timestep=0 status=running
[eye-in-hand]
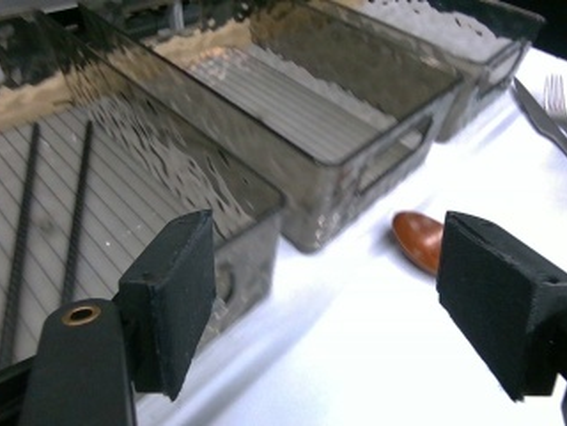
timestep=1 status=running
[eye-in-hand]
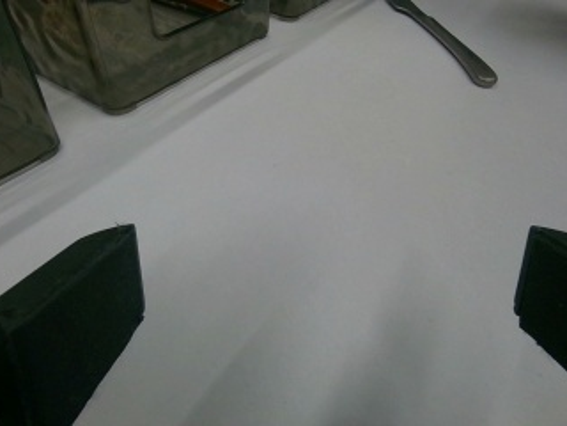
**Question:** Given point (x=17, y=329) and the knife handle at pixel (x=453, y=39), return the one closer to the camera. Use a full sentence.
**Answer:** Between point (x=17, y=329) and the knife handle at pixel (x=453, y=39), the one that comes first in depth is point (x=17, y=329).

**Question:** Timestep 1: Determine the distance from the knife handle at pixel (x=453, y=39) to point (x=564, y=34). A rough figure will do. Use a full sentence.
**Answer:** Measured in 3D, the distance from the knife handle at pixel (x=453, y=39) to point (x=564, y=34) is 14 centimeters.

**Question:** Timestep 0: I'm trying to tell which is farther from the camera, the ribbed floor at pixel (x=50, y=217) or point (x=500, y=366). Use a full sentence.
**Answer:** Ranking the ribbed floor at pixel (x=50, y=217) and point (x=500, y=366) by depth, the farther comes out as the ribbed floor at pixel (x=50, y=217).

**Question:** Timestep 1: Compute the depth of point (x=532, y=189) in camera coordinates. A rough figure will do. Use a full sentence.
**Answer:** Point (x=532, y=189) lies at roughly 20 centimeters from the camera.

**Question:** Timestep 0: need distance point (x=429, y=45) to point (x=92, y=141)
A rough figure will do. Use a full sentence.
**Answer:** Going straight from point (x=429, y=45) to point (x=92, y=141) covers 27 centimeters.

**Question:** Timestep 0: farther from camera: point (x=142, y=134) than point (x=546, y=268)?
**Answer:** yep

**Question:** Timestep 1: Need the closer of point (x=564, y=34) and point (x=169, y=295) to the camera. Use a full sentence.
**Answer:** Of point (x=564, y=34) and point (x=169, y=295), the one in front from the camera's view is point (x=169, y=295).

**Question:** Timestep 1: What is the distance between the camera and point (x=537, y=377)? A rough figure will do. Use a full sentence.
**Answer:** The camera is separated from point (x=537, y=377) by 13 centimeters.

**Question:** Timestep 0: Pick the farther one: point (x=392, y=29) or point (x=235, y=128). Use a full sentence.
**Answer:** Comparing point (x=235, y=128) and point (x=392, y=29), the more distant object is point (x=392, y=29).

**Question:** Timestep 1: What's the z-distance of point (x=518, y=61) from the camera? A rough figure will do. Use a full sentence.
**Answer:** The depth at point (x=518, y=61) is 30 centimeters.

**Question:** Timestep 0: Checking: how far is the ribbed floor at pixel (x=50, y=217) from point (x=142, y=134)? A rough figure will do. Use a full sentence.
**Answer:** Measured point to point, the ribbed floor at pixel (x=50, y=217) and point (x=142, y=134) are 8 centimeters apart.

